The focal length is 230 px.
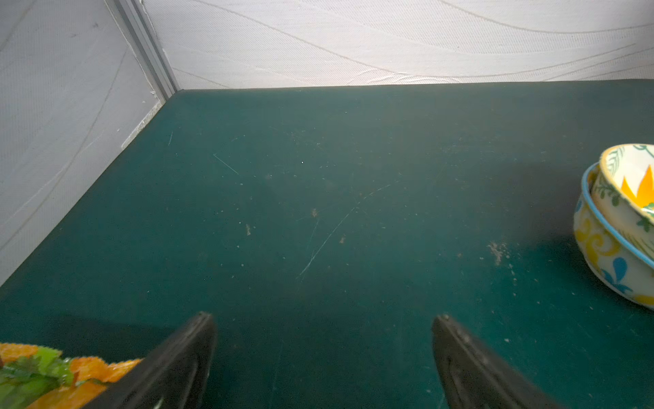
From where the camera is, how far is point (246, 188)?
242 mm

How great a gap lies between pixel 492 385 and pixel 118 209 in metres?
0.307

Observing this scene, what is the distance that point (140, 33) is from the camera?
34.6 centimetres

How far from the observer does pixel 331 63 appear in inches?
14.82

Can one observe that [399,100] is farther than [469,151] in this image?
Yes

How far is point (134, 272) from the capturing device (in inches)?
7.35

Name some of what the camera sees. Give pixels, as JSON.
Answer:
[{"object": "orange-flower bowl", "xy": [629, 191]}, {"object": "blue-rimmed bowl", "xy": [608, 254]}]

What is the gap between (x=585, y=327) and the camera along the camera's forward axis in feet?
0.490

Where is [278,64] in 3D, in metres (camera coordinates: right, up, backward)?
(-0.074, 0.205, -0.376)

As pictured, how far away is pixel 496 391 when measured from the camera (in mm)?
62

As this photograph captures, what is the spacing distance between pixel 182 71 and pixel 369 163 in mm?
352

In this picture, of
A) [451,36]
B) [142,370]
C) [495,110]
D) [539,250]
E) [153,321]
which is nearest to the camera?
[142,370]

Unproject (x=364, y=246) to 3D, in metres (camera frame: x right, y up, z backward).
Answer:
(0.034, -0.038, -0.193)

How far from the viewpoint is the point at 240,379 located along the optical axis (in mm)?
139

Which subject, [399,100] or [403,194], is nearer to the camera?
[403,194]

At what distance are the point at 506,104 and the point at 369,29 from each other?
0.740ft

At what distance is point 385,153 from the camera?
270mm

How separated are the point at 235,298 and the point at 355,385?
0.097 metres
